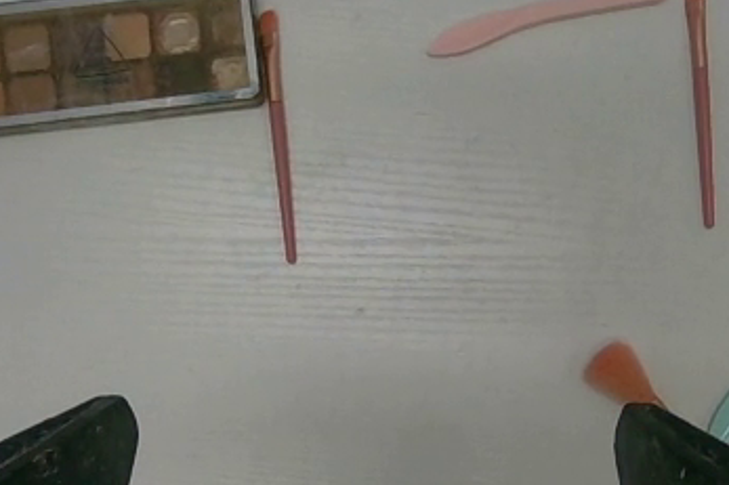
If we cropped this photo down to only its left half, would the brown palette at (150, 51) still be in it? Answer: Yes
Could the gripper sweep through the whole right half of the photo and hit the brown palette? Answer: No
